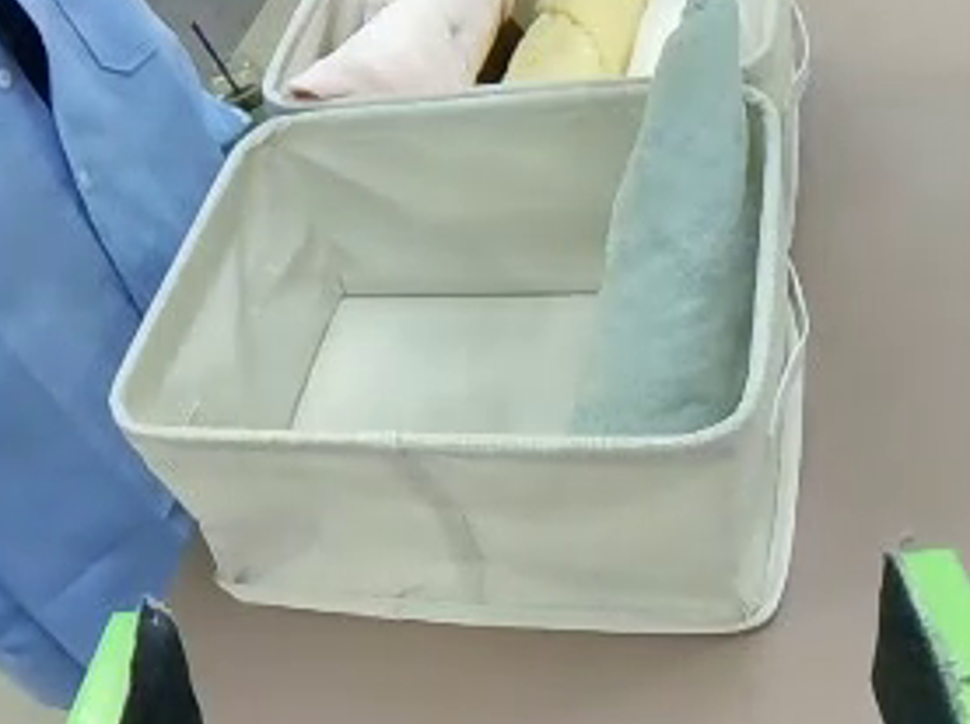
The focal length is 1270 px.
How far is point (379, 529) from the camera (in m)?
0.538
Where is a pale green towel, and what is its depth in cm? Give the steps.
Pixel: (670, 348)
Edges: (618, 202), (753, 228)
Size in the image = √((753 − 618)² + (228 − 202)²) = 137 px
True size ≈ 6.0 cm
Depth = focal length × true size ÷ size in the image = 1270 × 6.0 ÷ 137 = 55.6 cm
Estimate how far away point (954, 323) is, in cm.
62.3
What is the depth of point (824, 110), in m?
0.772
